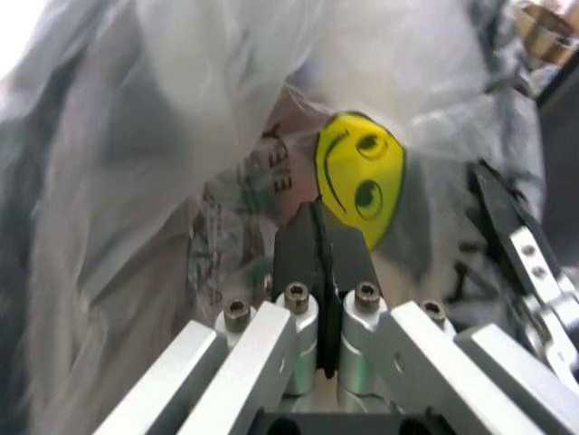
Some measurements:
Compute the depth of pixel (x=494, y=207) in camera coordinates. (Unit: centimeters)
16.4 cm
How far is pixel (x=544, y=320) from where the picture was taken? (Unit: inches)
5.9 in
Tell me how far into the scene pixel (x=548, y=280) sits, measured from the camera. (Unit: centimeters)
15.2 cm
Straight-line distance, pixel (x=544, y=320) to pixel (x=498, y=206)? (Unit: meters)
0.048 m
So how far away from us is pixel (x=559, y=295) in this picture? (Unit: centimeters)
15.1 cm
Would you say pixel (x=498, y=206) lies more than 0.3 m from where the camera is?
no
